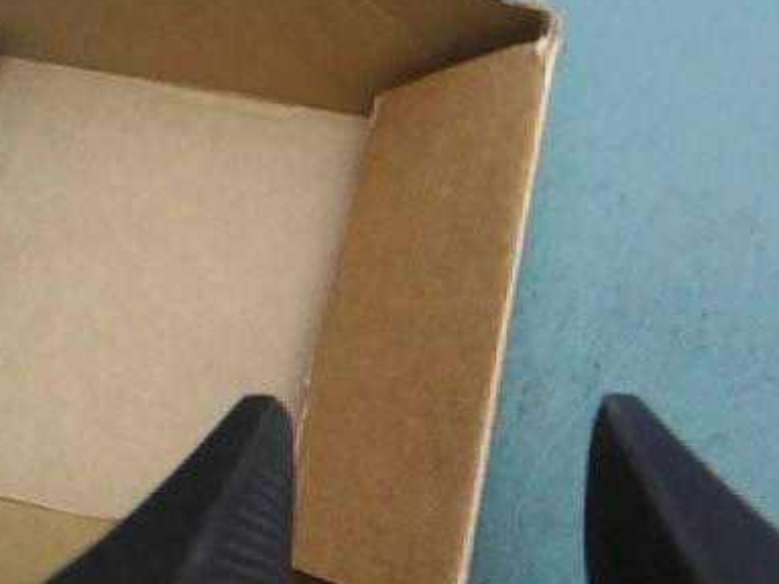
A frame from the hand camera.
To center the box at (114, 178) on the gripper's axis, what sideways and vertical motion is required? Left by 12.4 cm, down by 5.8 cm.
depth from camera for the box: 39.8 cm.
